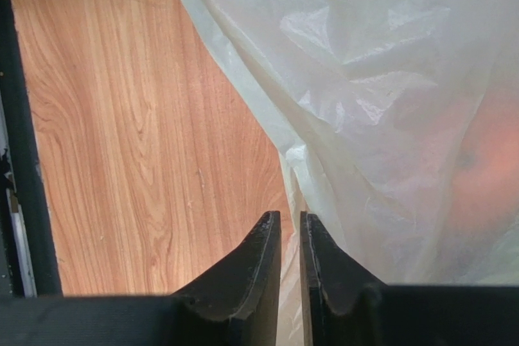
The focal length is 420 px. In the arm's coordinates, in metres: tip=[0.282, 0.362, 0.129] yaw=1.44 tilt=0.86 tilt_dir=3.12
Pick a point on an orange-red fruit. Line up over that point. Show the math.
Orange-red fruit: pixel (501, 151)
Where the gripper would land: (312, 198)
Error right in the image ≈ 0.108 m
Error up in the image ≈ 0.027 m
Image right, in the arm's axes = (cos(yaw), sin(yaw)) = (cos(1.44), sin(1.44)) = (0.130, 0.991)
Image up, in the arm's axes = (-sin(yaw), cos(yaw)) = (-0.991, 0.130)
Move = error right * image right + error up * image up = 0.108 * (0.130, 0.991) + 0.027 * (-0.991, 0.130) = (-0.013, 0.111) m
Target = tip + move = (0.282, 0.362) + (-0.013, 0.111) = (0.269, 0.473) m
Distance to move = sqrt((-0.013)^2 + 0.111^2) = 0.112 m
Lined up before moving (within 0.02 m)? 0.112 >= 0.02, so no
